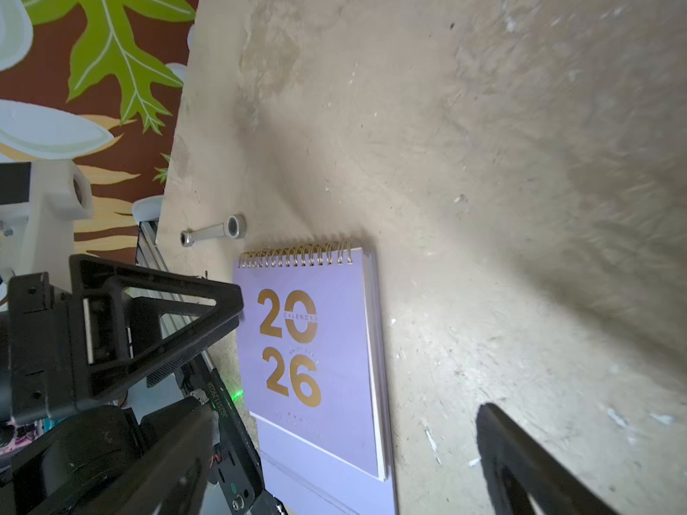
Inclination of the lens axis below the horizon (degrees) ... 50
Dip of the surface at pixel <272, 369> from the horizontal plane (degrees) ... 2
